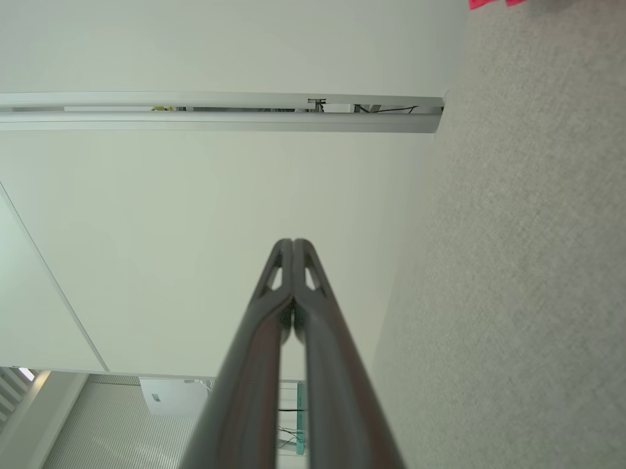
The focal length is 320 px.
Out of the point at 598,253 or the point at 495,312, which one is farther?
the point at 495,312

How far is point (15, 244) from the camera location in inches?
32.63

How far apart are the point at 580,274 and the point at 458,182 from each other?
0.147 metres

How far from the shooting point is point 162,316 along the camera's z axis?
101.4cm

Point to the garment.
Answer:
[477, 2]

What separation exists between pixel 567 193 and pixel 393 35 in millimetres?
514

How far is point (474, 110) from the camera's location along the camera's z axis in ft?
0.879

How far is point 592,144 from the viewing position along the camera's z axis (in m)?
0.151

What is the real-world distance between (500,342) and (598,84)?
6.21 inches

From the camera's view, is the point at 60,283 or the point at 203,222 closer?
the point at 203,222

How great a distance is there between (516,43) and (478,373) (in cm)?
23.1

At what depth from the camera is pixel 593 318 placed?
0.148 metres

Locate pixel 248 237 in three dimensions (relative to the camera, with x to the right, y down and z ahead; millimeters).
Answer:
(-169, 6, 833)

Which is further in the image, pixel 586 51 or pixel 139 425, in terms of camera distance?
pixel 139 425

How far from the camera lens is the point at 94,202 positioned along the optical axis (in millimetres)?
764

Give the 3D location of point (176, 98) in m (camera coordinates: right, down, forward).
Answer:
(-0.273, -0.273, 0.625)

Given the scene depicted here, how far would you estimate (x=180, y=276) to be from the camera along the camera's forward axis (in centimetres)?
91.4

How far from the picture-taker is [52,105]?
24.80 inches
